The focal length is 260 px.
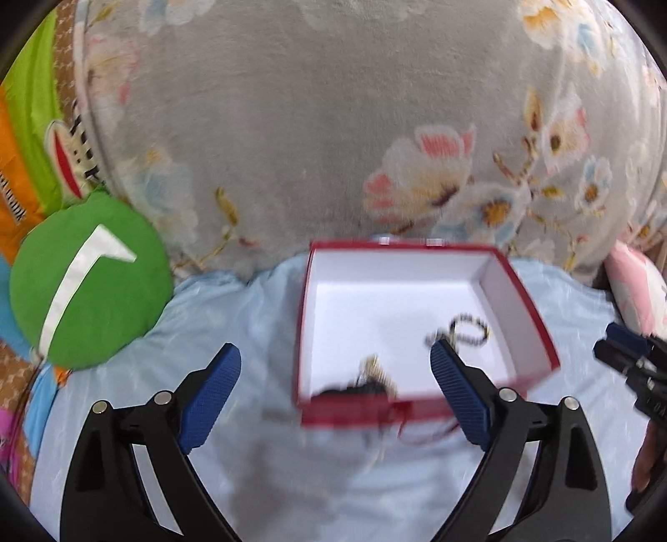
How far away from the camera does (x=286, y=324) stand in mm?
377

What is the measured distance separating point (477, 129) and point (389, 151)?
0.15 metres

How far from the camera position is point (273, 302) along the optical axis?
15.95 inches

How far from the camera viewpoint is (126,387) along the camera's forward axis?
262 millimetres

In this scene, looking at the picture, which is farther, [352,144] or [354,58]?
[352,144]

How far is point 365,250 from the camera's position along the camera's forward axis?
0.40m

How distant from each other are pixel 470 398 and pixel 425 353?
0.29 m

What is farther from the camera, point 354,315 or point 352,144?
point 354,315

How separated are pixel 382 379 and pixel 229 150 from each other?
37.1 cm

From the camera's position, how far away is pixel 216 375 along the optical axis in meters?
0.09

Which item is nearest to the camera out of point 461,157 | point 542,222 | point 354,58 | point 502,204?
point 354,58

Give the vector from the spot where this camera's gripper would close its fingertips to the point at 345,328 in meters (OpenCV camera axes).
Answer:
(0.018, 0.051, 0.243)

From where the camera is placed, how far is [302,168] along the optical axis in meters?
0.34

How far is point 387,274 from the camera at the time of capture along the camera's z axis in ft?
1.40

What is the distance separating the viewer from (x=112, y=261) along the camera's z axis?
1.027ft

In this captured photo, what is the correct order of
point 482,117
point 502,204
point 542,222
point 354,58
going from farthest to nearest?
point 542,222
point 502,204
point 482,117
point 354,58

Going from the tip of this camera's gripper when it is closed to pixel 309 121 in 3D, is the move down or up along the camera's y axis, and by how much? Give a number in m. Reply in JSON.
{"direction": "up", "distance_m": 0.230}

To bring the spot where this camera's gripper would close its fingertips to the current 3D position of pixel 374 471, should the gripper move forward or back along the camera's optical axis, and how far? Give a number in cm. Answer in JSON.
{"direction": "forward", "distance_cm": 8.1}

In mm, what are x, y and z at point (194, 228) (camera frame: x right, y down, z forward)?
(-242, -74, 396)

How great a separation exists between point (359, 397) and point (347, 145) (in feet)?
1.05

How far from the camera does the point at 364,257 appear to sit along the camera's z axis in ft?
1.32

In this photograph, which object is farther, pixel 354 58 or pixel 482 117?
pixel 482 117

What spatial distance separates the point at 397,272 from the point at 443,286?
9.5cm

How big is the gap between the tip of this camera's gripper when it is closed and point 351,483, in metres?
0.20

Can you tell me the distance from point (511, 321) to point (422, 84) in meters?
0.37

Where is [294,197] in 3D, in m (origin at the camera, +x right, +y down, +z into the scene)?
(-0.059, -0.111, 0.378)

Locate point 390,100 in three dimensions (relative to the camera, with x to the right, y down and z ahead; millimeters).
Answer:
(74, -220, 274)
